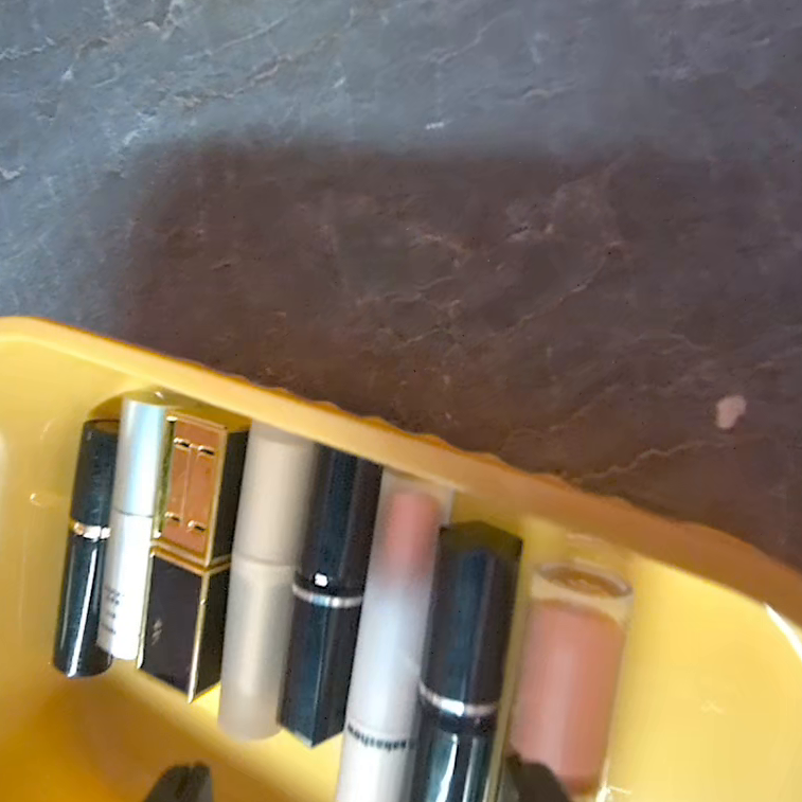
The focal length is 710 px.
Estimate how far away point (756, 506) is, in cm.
15.8
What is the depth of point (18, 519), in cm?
22.6
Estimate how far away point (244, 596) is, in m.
0.199
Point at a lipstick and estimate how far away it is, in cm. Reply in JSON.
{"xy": [479, 553], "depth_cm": 16.6}
